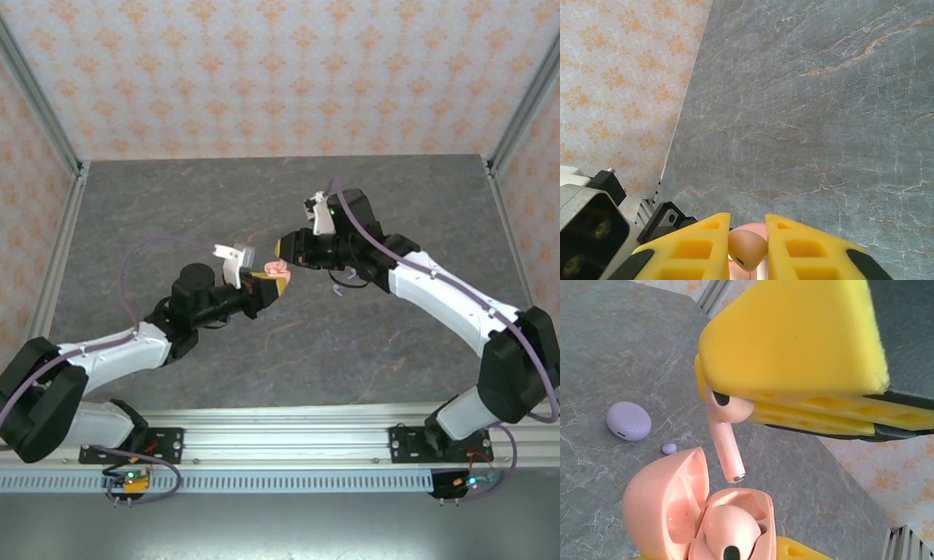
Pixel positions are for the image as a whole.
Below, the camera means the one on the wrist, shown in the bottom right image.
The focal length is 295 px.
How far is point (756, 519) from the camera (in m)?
0.086
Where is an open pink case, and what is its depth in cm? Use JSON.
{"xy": [662, 513], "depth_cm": 6.0}
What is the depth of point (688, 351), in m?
0.546
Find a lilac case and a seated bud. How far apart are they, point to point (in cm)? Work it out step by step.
Lilac case: at (629, 420), depth ≈ 31.7 cm
Seated bud: at (730, 530), depth ≈ 6.4 cm
Gap across the image ≈ 11.8 cm
Depth gap = 31.7 − 6.4 = 25.3 cm
Distance = √(gap across the image² + depth gap²) = √(11.8² + 25.3²) = 27.9 cm
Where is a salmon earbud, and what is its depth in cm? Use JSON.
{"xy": [727, 447], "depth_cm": 8.3}
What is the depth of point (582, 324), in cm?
40.7
